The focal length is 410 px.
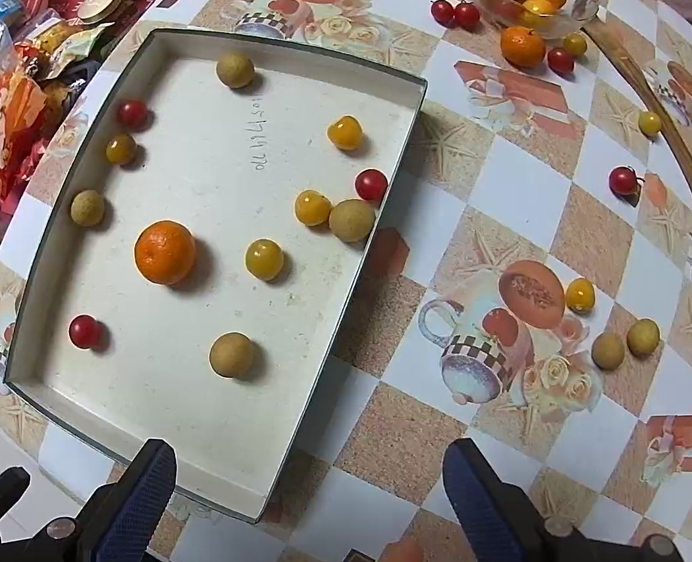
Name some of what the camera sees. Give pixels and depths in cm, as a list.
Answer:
- yellow tomato (579, 294): 23.7 cm
- lone red tomato (623, 180): 24.6 cm
- tangerine (164, 251): 21.6 cm
- white tray (186, 416): 23.5 cm

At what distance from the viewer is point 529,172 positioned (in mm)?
262

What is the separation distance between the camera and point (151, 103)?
0.266 meters

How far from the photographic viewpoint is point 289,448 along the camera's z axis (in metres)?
0.205

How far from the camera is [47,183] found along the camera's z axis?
263 millimetres

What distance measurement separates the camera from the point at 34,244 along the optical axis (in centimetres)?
25.5

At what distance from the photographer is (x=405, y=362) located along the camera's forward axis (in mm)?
245

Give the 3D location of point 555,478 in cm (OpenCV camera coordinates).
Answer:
(15.2, 13.2, 23.3)

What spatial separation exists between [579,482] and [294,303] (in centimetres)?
24.0

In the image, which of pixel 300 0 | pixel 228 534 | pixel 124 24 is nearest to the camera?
pixel 228 534

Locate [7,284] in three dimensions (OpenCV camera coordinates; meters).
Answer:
(-0.278, -0.009, 0.250)

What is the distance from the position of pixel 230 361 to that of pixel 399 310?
10.6cm

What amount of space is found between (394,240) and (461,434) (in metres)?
0.131

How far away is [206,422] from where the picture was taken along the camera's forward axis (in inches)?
9.24

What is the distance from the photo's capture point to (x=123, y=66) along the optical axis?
27.7cm

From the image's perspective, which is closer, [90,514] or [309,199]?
[90,514]

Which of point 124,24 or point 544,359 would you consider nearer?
point 544,359

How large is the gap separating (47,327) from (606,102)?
0.488 meters
